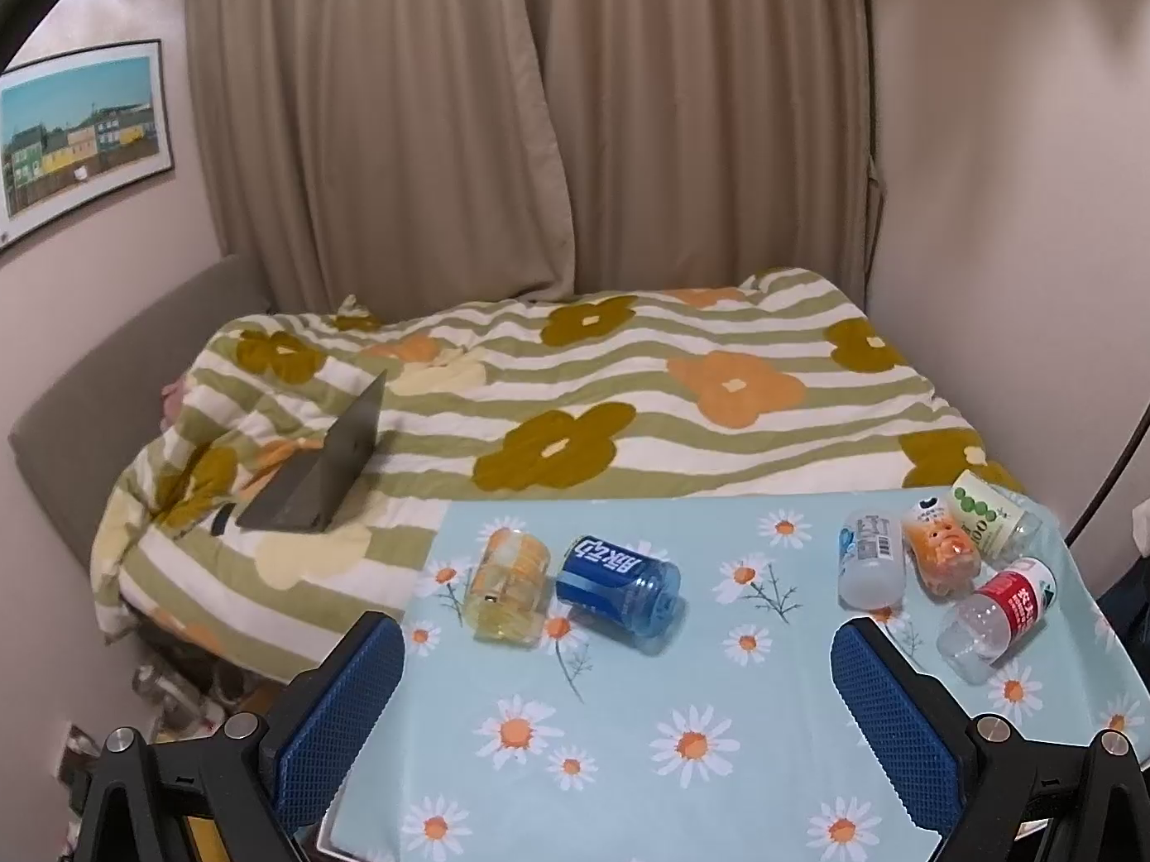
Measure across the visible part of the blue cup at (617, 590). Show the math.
True size ≈ 5.7 cm
Edges: (606, 618), (633, 552)
Size in the image = sqrt((633 - 606)^2 + (618 - 552)^2) = 71 px
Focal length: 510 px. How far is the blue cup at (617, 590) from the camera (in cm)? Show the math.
Distance from the camera = focal length * true size / size in the image = 510 * 5.7 / 71 = 40.9 cm
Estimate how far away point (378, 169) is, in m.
1.278
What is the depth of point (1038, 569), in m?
0.340
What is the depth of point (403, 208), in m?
1.369
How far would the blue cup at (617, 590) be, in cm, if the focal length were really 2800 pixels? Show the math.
Distance from the camera = focal length * true size / size in the image = 2800 * 5.7 / 71 = 224.8 cm
